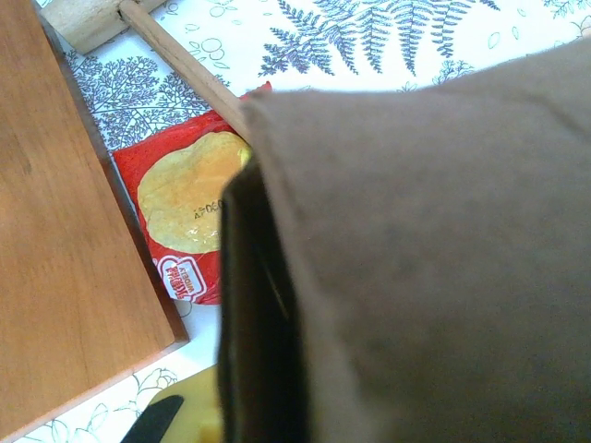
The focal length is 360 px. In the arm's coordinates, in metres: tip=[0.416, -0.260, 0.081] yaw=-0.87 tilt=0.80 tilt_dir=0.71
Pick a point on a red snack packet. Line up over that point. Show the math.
Red snack packet: at (189, 276)
Going straight down, the gripper lands at: (305, 352)
Gap right in the picture: about -0.044 m
Gap up in the picture: about 0.028 m
Picture right, in the arm's axes = (cos(yaw), sin(yaw)) = (cos(-0.87), sin(-0.87)) = (0.645, -0.764)
Picture up, in the arm's axes = (-sin(yaw), cos(yaw)) = (0.764, 0.645)
Move = gap right * picture right + gap up * picture up = -0.044 * (0.645, -0.764) + 0.028 * (0.764, 0.645) = (-0.007, 0.052) m
Goal = tip + move = (0.416, -0.260) + (-0.007, 0.052) = (0.409, -0.208) m
Length of the move = sqrt((-0.007)^2 + 0.052^2) = 0.052 m
Lined up already (within 0.02 m)? 0.052 >= 0.02, so no
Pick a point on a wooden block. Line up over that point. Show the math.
Wooden block: at (87, 316)
Going straight down, the gripper lands at: (305, 352)
Gap right in the picture: about -0.086 m
Gap up in the picture: about 0.013 m
Picture right, in the arm's axes = (cos(yaw), sin(yaw)) = (cos(-0.87), sin(-0.87)) = (0.645, -0.764)
Picture up, in the arm's axes = (-sin(yaw), cos(yaw)) = (0.764, 0.645)
Move = gap right * picture right + gap up * picture up = -0.086 * (0.645, -0.764) + 0.013 * (0.764, 0.645) = (-0.046, 0.074) m
Goal = tip + move = (0.416, -0.260) + (-0.046, 0.074) = (0.370, -0.186) m
Length of the move = sqrt((-0.046)^2 + 0.074^2) = 0.087 m
Lined up already (within 0.02 m)? 0.087 >= 0.02, so no
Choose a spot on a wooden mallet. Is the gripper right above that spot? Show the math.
Wooden mallet: at (87, 23)
Going straight down, the gripper lands at: (305, 352)
Gap right in the picture: about -0.109 m
Gap up in the picture: about 0.158 m
Picture right, in the arm's axes = (cos(yaw), sin(yaw)) = (cos(-0.87), sin(-0.87)) = (0.645, -0.764)
Picture up, in the arm's axes = (-sin(yaw), cos(yaw)) = (0.764, 0.645)
Move = gap right * picture right + gap up * picture up = -0.109 * (0.645, -0.764) + 0.158 * (0.764, 0.645) = (0.050, 0.185) m
Goal = tip + move = (0.416, -0.260) + (0.050, 0.185) = (0.466, -0.075) m
Length of the move = sqrt(0.050^2 + 0.185^2) = 0.192 m
Lined up (within 0.02 m)? 0.192 >= 0.02, so no
